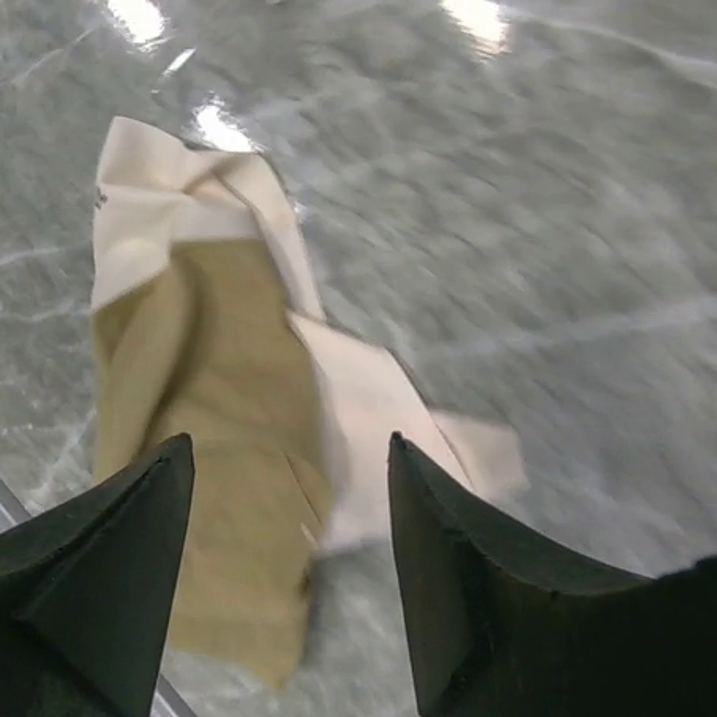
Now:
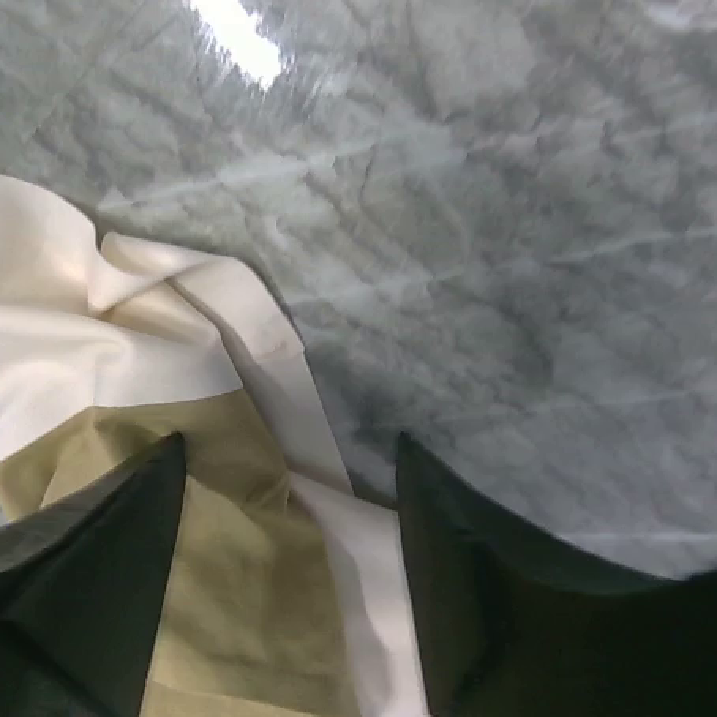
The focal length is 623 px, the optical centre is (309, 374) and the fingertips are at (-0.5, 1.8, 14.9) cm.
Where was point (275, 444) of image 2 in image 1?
[278, 287]
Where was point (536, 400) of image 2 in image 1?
[433, 242]
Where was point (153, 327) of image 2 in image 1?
[211, 201]
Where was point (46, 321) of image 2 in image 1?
[148, 193]
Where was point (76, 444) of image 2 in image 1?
[147, 304]
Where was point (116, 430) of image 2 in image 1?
[182, 263]
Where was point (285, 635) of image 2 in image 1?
[278, 410]
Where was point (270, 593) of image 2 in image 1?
[269, 386]
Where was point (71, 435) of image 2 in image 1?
[146, 296]
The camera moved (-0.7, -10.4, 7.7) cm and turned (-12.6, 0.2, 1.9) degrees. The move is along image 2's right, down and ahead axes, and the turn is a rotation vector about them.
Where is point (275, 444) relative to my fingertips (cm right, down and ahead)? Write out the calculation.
Match in image 1: (278, 287)
Lens distortion: small
With the camera's turn undone = (278, 287) rotated by (12.6, -0.2, -1.9) degrees = (269, 142)
Shift in y = 142 - 444 = -302 px
Pixels from centre = 142 - 374 = -232 px
Depth = (focal length × move down - pixels from centre × move ahead) / shift = (623 × (-10.4) - (-232) × 7.7) / (-302) = (-6479.2 - (-1786.4)) / (-302) = -4692.8 / (-302) = 15.5 cm
Right of the camera = (x - centre x) × depth / focal length = (275 - 309) × 15.5 / 623 = -0.8 cm
Down from the camera = (y - centre y) × depth / focal length = (444 - 374) × 15.5 / 623 = 1.7 cm
From the fingertips = (right, down, depth) - fingertips = (-0.8, 1.7, 15.5) - (-0.5, 1.8, 14.9) = (-0.3, -0.1, 0.6) cm
Between the fingers? yes
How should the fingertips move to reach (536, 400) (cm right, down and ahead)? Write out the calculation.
Match in image 1: (433, 242)
Lens distortion: small
With the camera's turn undone = (433, 242) rotated by (12.6, -0.2, -1.9) degrees = (433, 85)
Shift in y = 85 - 400 = -315 px
Pixels from centre = 85 - 374 = -289 px
Depth = (focal length × move down - pixels from centre × move ahead) / shift = (623 × (-10.4) - (-289) × 7.7) / (-315) = (-6479.2 - (-2225.3)) / (-315) = -4253.9 / (-315) = 13.5 cm
Right of the camera = (x - centre x) × depth / focal length = (536 - 309) × 13.5 / 623 = 4.9 cm
Down from the camera = (y - centre y) × depth / focal length = (400 - 374) × 13.5 / 623 = 0.6 cm
From the fingertips = (right, down, depth) - fingertips = (4.9, 0.6, 13.5) - (-0.5, 1.8, 14.9) = (5.4, -1.2, -1.4) cm
Between the fingers? no
